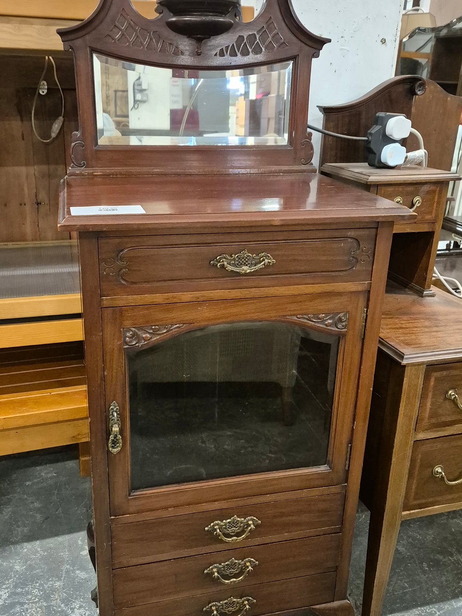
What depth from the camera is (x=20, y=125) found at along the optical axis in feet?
5.09

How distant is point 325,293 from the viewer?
2.95 ft

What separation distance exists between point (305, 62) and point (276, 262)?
0.52 m

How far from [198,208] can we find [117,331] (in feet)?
0.70

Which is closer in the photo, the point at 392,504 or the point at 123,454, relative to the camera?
the point at 123,454

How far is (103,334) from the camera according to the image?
82cm

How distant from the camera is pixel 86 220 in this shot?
73cm

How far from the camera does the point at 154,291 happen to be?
0.82 meters

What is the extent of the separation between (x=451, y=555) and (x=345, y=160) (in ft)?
3.52

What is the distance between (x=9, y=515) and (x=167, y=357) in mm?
1012

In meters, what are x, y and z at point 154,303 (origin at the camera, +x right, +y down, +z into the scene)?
(-0.11, -0.01, 0.83)

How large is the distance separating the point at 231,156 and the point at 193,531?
2.39 feet

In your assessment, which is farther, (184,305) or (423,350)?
(423,350)

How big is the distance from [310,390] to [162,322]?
0.31m

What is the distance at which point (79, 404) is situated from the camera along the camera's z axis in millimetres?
1326

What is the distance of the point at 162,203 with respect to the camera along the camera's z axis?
2.80ft

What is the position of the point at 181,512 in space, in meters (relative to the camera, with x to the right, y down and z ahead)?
(-0.09, 0.35, 0.97)

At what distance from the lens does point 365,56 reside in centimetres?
140

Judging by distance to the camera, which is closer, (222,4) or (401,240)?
(222,4)

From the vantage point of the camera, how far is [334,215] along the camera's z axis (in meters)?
0.84

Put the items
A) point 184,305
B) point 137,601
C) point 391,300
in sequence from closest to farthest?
1. point 184,305
2. point 137,601
3. point 391,300

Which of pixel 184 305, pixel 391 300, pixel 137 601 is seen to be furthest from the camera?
pixel 391 300

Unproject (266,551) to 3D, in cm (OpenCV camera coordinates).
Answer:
(7, 45, 105)
